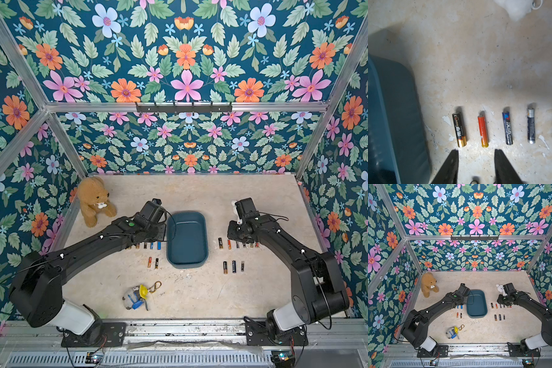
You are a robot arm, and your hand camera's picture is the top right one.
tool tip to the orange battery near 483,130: 65mm
